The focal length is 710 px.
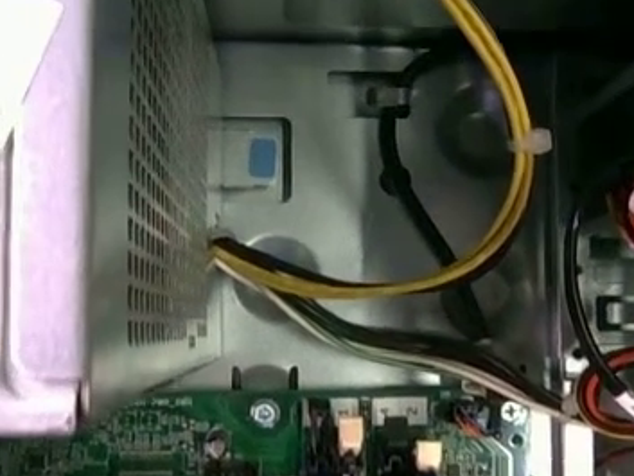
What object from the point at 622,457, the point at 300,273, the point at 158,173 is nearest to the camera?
the point at 158,173

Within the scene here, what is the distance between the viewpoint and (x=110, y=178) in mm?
77

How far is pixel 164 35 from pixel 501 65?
70 millimetres

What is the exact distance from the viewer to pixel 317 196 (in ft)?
0.73

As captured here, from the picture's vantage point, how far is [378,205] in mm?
224

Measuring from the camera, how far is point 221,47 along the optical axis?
0.751 ft

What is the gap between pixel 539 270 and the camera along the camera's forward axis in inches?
8.78

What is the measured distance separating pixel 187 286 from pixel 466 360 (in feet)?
0.31

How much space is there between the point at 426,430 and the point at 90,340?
0.15m

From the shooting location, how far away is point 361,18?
213 millimetres

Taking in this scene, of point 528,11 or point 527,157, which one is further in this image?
point 528,11

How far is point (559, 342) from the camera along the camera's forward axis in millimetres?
217

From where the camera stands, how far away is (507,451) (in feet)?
0.68

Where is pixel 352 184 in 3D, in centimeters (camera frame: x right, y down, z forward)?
(1.1, -1.6, 22.5)

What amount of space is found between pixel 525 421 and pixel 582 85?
10.6 centimetres

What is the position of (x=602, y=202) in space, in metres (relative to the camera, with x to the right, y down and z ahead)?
(0.080, -0.010, 0.200)

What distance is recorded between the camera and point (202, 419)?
0.667 ft

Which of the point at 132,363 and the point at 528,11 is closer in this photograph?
the point at 132,363

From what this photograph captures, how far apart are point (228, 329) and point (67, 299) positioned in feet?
0.50

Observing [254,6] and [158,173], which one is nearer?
[158,173]

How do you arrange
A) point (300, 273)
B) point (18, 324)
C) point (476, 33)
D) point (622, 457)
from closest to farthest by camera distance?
1. point (18, 324)
2. point (476, 33)
3. point (300, 273)
4. point (622, 457)

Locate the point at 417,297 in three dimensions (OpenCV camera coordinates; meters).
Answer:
(0.031, 0.019, 0.221)
